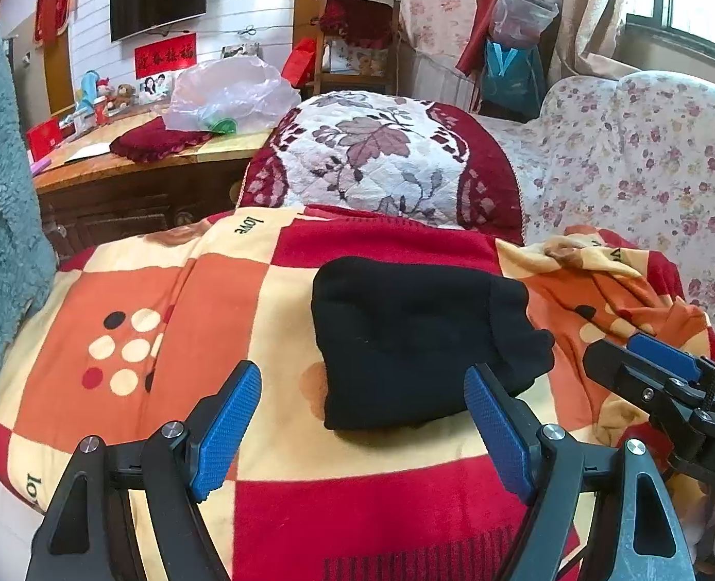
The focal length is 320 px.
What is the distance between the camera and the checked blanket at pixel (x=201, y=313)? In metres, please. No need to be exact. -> 0.30 m
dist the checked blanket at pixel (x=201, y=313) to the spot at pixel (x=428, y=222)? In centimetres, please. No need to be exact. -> 39 cm
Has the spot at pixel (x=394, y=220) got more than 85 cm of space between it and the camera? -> No
